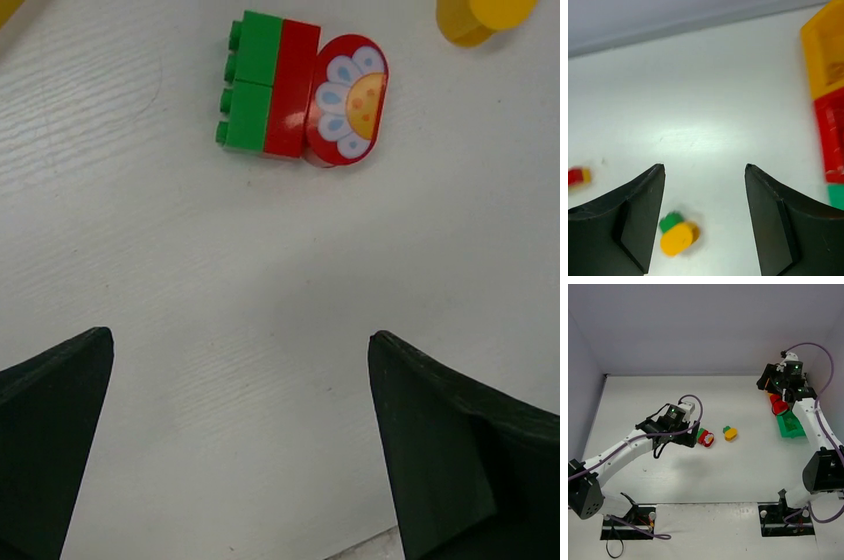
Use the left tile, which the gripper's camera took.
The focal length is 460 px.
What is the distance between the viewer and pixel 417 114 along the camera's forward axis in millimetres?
270

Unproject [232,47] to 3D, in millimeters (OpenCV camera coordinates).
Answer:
(-24, -117, 229)

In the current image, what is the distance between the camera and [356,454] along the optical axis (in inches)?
12.14

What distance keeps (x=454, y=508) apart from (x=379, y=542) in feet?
0.928

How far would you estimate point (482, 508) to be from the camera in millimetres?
76

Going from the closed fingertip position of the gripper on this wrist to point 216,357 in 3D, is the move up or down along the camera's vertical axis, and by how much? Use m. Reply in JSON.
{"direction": "down", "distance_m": 0.028}

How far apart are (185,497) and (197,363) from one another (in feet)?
0.309

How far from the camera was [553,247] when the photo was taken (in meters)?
0.303

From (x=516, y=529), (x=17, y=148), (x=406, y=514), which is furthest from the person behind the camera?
(x=17, y=148)

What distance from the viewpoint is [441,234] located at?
287 mm

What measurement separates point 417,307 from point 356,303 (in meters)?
0.040

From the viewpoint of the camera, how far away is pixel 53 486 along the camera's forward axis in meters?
0.103

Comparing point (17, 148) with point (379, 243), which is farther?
point (379, 243)

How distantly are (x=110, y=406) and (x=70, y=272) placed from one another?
8.5 centimetres

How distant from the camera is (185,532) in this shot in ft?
0.978

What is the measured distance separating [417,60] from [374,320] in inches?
6.05

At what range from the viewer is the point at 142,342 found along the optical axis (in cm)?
26.7

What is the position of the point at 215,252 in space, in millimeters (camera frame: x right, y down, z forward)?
(-38, -16, 264)

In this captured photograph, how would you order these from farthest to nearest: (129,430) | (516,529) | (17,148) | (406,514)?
(129,430) > (17,148) > (406,514) > (516,529)

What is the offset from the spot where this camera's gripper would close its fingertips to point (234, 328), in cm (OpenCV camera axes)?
(-1.4, 1.0, 12.7)

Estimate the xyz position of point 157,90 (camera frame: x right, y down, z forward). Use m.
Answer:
(-0.066, -0.102, 0.242)

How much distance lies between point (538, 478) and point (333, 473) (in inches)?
10.53

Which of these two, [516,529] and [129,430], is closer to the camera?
[516,529]

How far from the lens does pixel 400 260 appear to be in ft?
0.938

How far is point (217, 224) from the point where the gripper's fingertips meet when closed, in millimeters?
126

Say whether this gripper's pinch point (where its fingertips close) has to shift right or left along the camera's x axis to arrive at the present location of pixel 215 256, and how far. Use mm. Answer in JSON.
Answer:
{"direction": "left", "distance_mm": 24}

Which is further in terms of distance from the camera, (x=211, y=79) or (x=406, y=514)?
(x=211, y=79)
